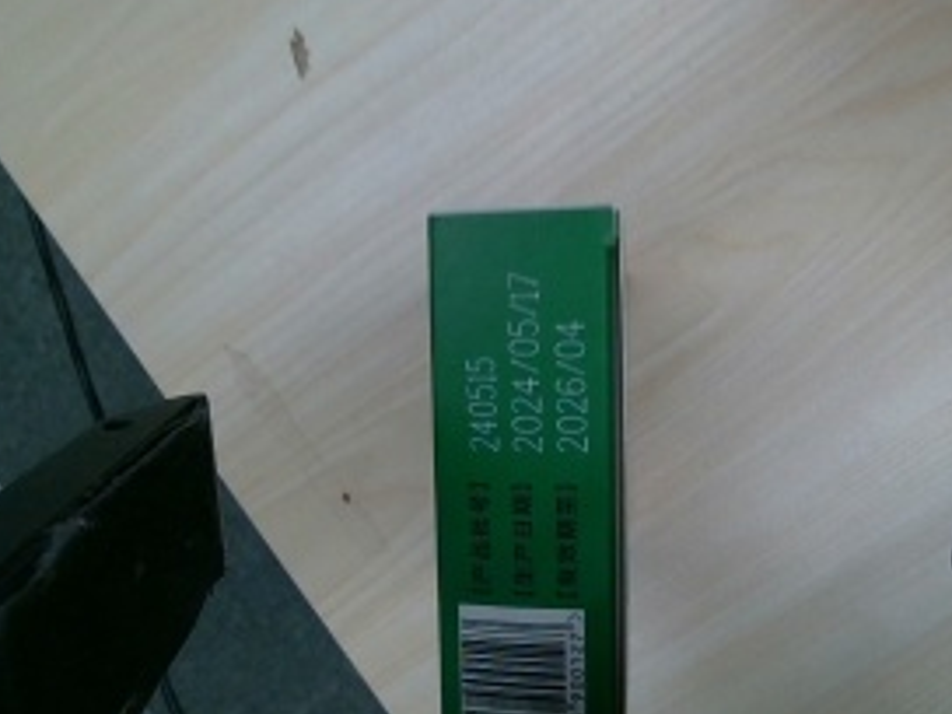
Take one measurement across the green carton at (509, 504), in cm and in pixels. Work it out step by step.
Actual size: about 2.7 cm
Edges: (439, 504), (621, 504)
Size in the image = 621 - 439 = 182 px
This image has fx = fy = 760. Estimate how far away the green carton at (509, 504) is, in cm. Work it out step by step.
Depth = focal length * actual size / size in the image = 760 * 2.7 / 182 = 11.3 cm
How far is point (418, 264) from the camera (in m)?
0.254
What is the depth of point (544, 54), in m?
0.244
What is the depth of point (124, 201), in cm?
26.7
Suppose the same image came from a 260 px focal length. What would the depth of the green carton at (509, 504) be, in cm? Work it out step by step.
Depth = focal length * actual size / size in the image = 260 * 2.7 / 182 = 3.9 cm
